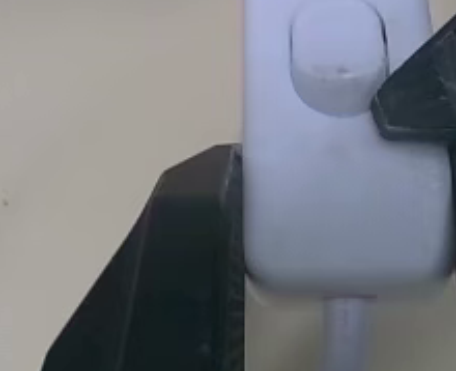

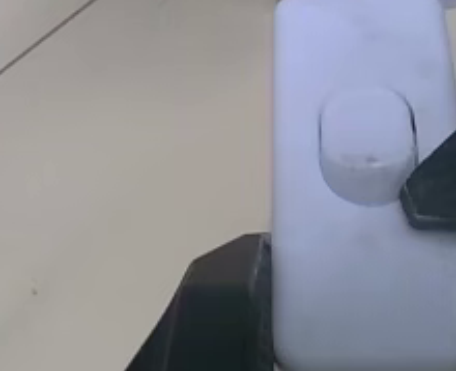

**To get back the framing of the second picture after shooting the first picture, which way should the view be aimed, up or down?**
up

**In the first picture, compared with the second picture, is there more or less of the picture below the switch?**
more

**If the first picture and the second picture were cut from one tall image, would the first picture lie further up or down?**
down

